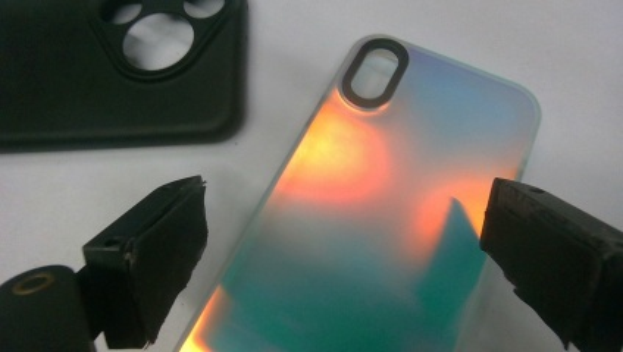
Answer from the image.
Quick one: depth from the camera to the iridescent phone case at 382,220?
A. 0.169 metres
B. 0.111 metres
B
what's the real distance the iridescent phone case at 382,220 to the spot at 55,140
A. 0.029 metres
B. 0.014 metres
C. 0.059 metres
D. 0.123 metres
D
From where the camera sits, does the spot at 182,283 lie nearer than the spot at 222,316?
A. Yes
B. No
A
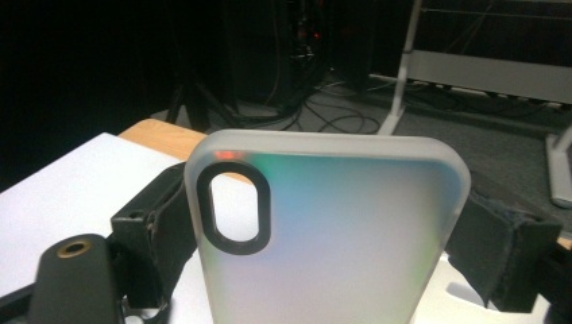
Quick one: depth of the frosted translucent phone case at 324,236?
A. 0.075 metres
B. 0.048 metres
A
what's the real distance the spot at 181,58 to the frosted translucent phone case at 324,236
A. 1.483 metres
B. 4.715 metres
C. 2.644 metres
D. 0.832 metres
A
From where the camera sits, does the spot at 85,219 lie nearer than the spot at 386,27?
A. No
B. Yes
B
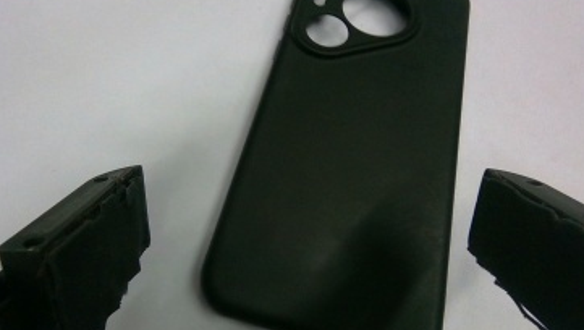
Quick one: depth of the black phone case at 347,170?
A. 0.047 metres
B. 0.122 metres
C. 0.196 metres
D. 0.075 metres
B
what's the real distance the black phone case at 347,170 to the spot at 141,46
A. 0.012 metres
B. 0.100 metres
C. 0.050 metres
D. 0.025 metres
B
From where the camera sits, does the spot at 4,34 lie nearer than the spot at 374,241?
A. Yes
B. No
B
